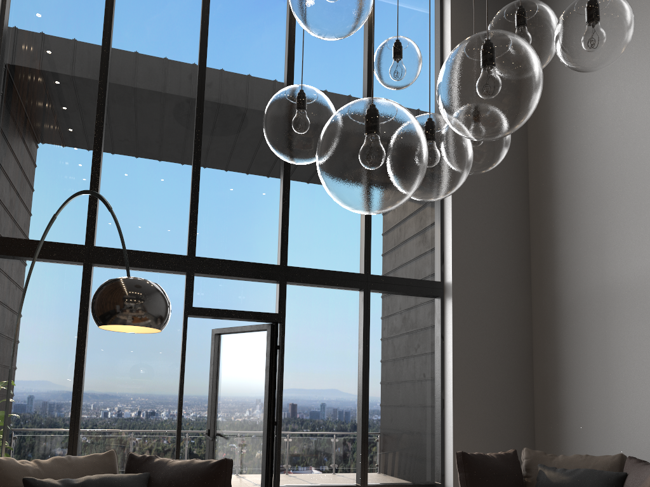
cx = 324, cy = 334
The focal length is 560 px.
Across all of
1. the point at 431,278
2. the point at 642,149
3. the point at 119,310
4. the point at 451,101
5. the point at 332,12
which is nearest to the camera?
the point at 451,101

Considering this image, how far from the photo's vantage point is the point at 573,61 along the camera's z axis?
1.42m

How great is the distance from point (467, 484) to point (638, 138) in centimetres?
326

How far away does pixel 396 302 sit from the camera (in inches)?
225

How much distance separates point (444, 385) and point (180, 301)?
272cm

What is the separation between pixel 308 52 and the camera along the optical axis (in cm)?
574

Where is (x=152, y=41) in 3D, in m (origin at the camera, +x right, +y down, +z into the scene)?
(-1.63, -2.77, 5.26)

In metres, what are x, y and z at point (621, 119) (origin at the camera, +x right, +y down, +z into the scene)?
(2.61, -1.89, 4.90)

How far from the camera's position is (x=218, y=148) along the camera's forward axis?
17.5 ft

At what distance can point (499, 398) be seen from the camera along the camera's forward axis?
18.5 feet

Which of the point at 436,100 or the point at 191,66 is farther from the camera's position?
the point at 436,100

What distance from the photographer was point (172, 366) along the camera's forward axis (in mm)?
4961

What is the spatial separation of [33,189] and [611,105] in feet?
17.0

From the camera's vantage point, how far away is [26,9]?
4942 millimetres

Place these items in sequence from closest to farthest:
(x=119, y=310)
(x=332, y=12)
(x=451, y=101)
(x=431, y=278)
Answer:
(x=451, y=101), (x=332, y=12), (x=119, y=310), (x=431, y=278)

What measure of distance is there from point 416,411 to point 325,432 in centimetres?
99

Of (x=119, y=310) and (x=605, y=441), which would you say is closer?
(x=119, y=310)

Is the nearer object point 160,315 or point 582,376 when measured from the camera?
point 160,315

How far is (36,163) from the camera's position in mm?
4817

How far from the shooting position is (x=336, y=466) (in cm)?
531

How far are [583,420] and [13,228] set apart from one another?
5.30 m

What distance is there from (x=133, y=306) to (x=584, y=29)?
5.71ft

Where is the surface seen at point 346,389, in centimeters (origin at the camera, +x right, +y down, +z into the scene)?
(21, 54, 543)
